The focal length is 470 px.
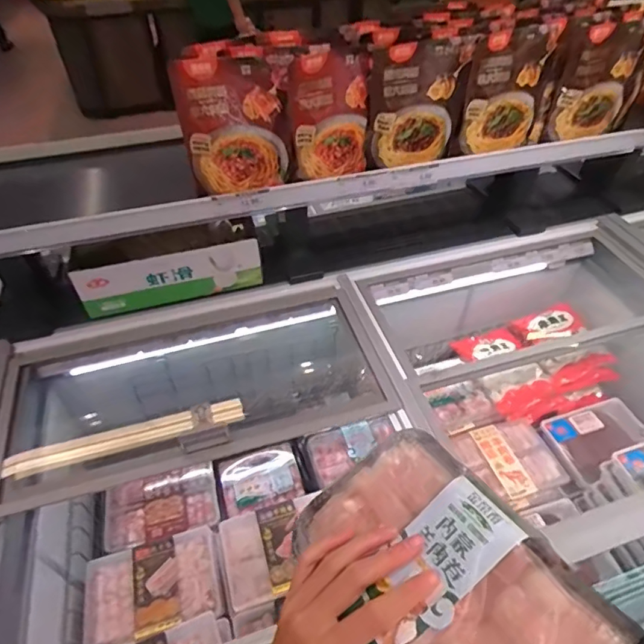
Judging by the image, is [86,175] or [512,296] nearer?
[86,175]

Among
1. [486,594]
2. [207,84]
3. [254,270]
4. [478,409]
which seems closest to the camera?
[486,594]

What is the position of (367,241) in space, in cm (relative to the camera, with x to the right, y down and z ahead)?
(11.3, -20.3, 119.0)

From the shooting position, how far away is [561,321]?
3.986ft

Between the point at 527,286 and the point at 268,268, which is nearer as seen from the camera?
the point at 268,268

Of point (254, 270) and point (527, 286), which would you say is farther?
point (527, 286)

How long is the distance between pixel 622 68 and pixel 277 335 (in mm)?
863

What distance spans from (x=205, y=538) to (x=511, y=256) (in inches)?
36.86

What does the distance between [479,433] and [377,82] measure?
30.86 inches

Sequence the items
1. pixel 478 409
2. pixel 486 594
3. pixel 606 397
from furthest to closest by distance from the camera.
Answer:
1. pixel 606 397
2. pixel 478 409
3. pixel 486 594

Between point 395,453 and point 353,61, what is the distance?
2.123 ft

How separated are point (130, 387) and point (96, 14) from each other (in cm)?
212.3

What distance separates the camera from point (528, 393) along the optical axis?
1.124 meters

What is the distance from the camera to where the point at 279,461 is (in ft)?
3.763

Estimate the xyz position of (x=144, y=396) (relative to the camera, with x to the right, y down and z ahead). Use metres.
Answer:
(-0.403, 0.168, 1.071)

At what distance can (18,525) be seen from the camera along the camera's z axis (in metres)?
0.735

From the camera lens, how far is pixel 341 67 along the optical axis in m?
0.768

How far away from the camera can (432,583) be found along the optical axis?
0.313 m

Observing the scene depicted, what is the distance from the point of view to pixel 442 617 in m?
0.298

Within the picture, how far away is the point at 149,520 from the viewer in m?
1.050

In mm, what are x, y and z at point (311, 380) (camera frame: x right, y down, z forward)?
(-27, 154, 1252)

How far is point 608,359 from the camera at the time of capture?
3.759 ft

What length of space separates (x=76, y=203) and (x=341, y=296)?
0.648 m
